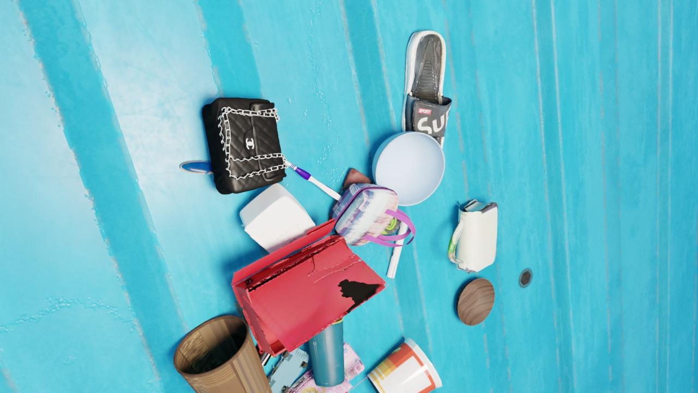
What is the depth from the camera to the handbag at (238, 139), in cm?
81.3
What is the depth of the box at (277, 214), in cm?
89.5
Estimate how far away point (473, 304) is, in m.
1.192
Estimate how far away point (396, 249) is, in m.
1.064
